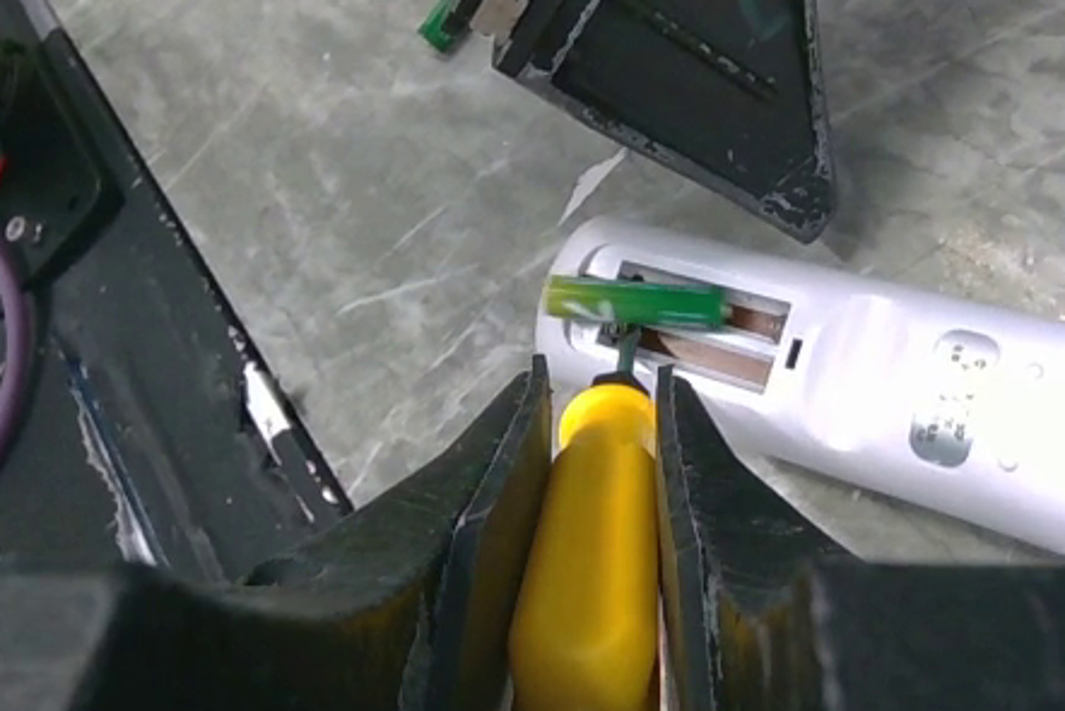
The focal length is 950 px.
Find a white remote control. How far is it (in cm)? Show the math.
Pixel: (1001, 418)
Opposite edges: (824, 472), (872, 280)
Size in pixels = √((872 - 824)² + (472 - 280)²) = 198 px
Physical size ≈ 4.3 cm
Distance from the camera = focal length × physical size / size in pixels = 950 × 4.3 / 198 = 20.6 cm
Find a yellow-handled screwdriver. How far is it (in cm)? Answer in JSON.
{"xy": [610, 668], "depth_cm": 4.6}
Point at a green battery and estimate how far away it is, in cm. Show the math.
Pixel: (574, 297)
Opposite edges: (545, 296), (727, 309)
Size in pixels = √((727 - 545)² + (309 - 296)²) = 182 px
Physical size ≈ 4.5 cm
Distance from the camera = focal length × physical size / size in pixels = 950 × 4.5 / 182 = 23.5 cm
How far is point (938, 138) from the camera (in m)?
0.231
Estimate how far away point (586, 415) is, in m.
0.128
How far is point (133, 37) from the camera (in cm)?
39.0
